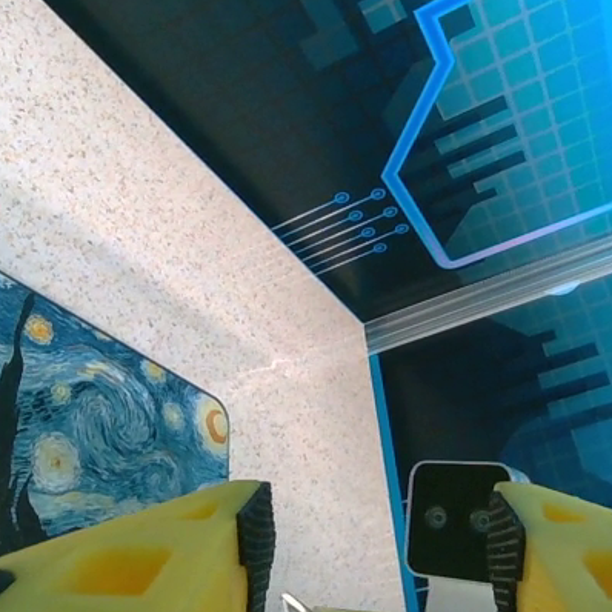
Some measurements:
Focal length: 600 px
depth at the blue-and-yellow swirly painting at (48,417) = 237 millimetres.
L/R offset to the blue-and-yellow swirly painting at (48,417) = 132 millimetres left.
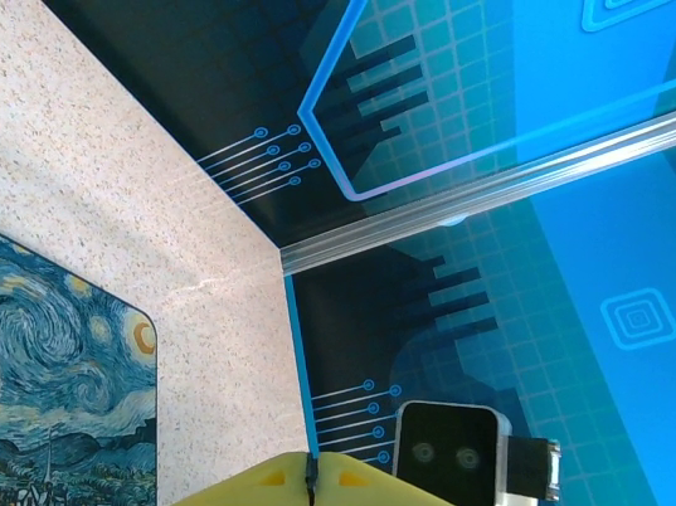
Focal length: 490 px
depth at the tin at (16,403) = 201 millimetres.
L/R offset to the tin at (16,403) = 122 millimetres left.
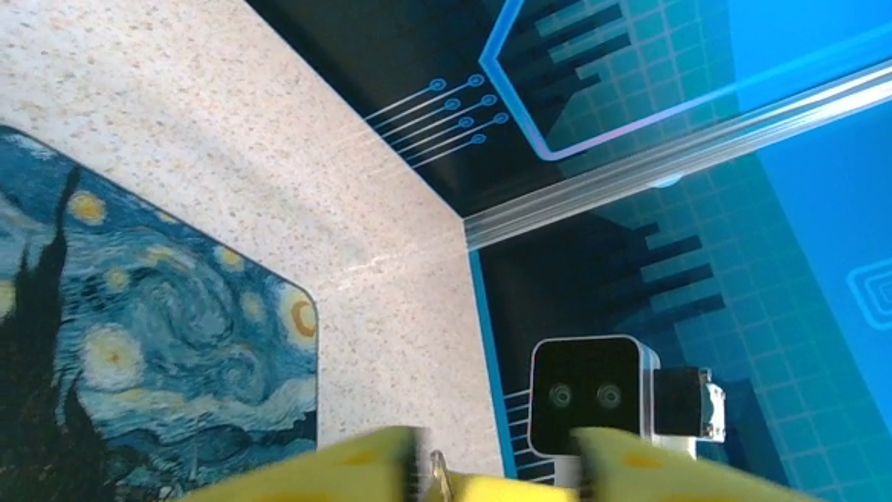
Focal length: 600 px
depth at the swirly-painted tin at (138,363) = 211 millimetres.
L/R offset to the swirly-painted tin at (138,363) = 129 millimetres left.
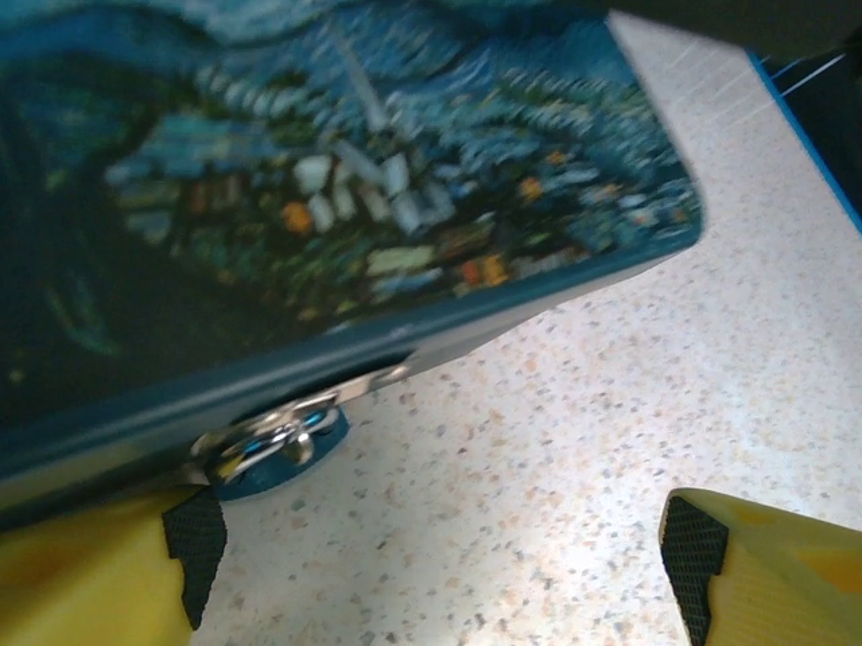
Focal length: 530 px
depth at the painted tin at (337,201) = 55 millimetres.
L/R offset to the painted tin at (337,201) = 11 millimetres left.
